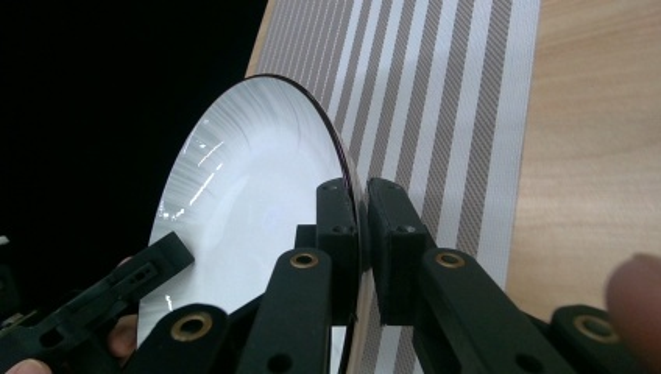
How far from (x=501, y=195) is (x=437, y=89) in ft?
0.26

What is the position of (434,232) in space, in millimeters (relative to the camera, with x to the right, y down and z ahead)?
(57, 25, 185)

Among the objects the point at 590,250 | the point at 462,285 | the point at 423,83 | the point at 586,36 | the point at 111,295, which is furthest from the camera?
the point at 423,83

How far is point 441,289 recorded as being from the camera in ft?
0.20

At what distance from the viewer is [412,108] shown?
0.719ft

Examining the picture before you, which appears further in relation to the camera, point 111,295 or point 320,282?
point 111,295

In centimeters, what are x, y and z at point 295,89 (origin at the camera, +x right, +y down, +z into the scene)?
(-1.5, -4.2, 14.7)

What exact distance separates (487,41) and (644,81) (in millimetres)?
79

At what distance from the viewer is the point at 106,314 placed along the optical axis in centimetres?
18.2

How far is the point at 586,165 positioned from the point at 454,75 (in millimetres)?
90

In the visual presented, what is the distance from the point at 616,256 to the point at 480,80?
109mm

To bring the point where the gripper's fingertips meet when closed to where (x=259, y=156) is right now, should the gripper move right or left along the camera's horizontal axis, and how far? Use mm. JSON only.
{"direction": "left", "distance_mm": 49}

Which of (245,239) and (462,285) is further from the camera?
(245,239)

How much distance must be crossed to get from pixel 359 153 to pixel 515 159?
0.342 ft

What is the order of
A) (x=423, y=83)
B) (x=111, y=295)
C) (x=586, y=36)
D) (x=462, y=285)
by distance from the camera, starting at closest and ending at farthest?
(x=462, y=285)
(x=586, y=36)
(x=111, y=295)
(x=423, y=83)

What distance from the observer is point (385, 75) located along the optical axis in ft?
0.80

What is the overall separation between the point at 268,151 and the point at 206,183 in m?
0.06

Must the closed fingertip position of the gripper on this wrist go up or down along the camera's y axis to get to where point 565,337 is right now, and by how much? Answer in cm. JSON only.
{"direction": "down", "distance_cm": 1.8}

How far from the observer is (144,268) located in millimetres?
198

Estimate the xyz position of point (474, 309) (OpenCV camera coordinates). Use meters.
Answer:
(0.024, 0.020, 0.056)

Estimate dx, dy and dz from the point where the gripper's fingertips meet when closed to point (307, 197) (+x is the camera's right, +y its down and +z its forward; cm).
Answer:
(-1.9, -0.1, 5.2)

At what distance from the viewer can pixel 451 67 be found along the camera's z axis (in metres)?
0.21

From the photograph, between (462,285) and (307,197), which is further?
(307,197)

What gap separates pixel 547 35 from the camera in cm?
17.1

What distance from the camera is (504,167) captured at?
16.8 cm

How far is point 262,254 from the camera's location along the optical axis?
182 millimetres

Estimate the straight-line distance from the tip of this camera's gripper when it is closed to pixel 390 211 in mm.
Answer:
27
